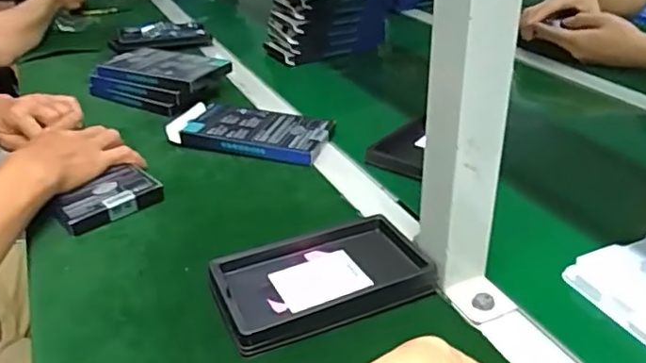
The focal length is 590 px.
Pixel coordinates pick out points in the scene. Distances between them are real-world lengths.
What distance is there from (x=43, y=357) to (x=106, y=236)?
14.6cm

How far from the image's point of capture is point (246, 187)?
63.4cm

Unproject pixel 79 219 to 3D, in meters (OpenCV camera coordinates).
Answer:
(-0.228, 0.035, 0.552)

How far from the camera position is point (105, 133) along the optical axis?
0.634 meters

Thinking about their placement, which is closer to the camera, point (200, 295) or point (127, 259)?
point (200, 295)

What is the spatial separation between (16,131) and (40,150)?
0.539 feet

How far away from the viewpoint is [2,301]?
895mm

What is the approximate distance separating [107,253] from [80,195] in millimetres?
83

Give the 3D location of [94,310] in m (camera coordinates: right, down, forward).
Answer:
(-0.178, 0.100, 0.458)

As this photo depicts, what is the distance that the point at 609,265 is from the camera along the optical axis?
48.5 centimetres

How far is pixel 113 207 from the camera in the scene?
1.859ft

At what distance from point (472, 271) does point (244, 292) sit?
182mm

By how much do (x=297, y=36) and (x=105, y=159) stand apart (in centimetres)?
45.6

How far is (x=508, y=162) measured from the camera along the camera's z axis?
991 mm

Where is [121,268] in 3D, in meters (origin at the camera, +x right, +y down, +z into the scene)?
(-0.173, 0.074, 0.506)

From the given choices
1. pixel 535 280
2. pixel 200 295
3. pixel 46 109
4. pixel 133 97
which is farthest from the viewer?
pixel 133 97

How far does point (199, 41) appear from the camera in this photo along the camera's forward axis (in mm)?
1065

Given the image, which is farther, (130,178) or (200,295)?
(130,178)

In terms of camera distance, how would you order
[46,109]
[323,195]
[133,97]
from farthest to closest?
1. [133,97]
2. [46,109]
3. [323,195]

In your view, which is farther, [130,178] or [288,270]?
[130,178]

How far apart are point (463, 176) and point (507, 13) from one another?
11.3cm

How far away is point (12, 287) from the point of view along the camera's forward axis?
0.916 metres

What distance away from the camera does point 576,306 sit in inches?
19.23
